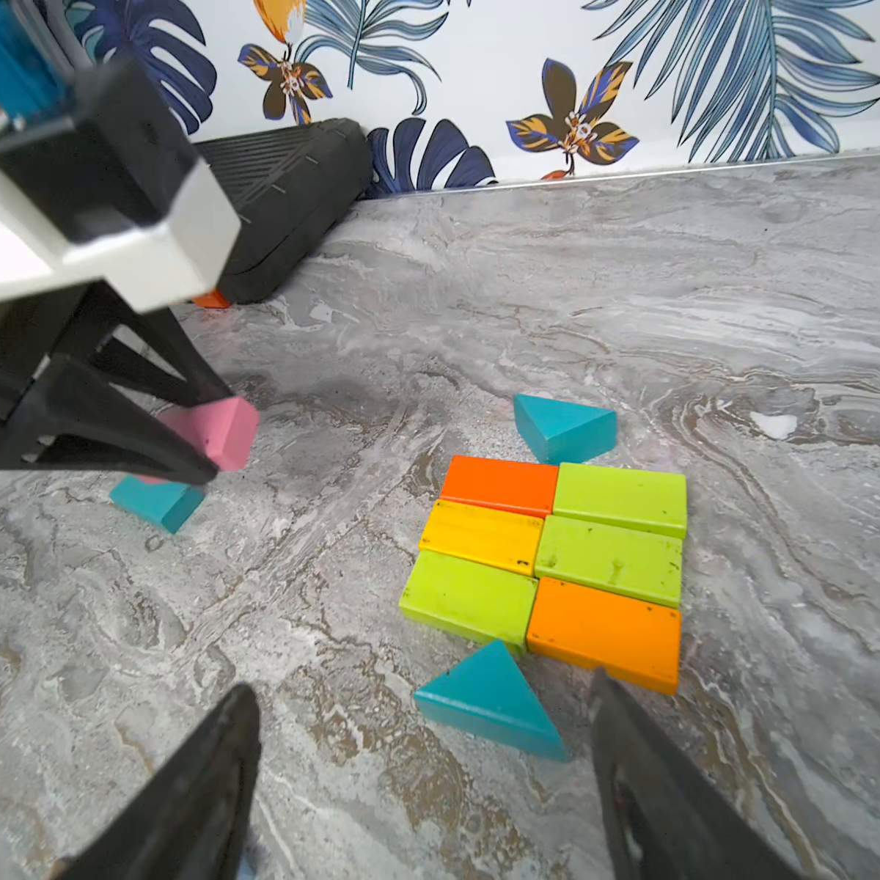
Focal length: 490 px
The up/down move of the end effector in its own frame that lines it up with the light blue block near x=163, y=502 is 9.1cm down.
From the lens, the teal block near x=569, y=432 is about 26.2cm away.
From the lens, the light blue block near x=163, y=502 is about 31.4cm away.
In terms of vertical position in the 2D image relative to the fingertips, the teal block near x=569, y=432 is further up.
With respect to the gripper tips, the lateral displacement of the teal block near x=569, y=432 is 7.3cm to the right.
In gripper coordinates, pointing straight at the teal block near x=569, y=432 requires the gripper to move down.
